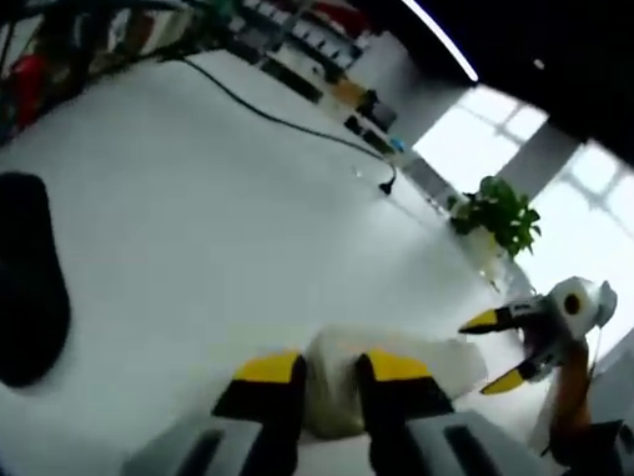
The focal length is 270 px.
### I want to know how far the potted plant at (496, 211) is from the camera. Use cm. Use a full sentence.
The depth of the potted plant at (496, 211) is 86.6 cm.

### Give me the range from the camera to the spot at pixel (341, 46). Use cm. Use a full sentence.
Along the camera's viewing axis, the spot at pixel (341, 46) is 379.4 cm out.

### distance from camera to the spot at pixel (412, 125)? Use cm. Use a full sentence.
The depth of the spot at pixel (412, 125) is 421.1 cm.

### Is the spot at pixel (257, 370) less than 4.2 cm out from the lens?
no

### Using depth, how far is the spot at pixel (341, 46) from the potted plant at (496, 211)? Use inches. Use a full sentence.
As the crow flies, the spot at pixel (341, 46) to the potted plant at (496, 211) is 175.9 in.

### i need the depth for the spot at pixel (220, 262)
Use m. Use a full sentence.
From the lens, the spot at pixel (220, 262) is about 0.148 m away.

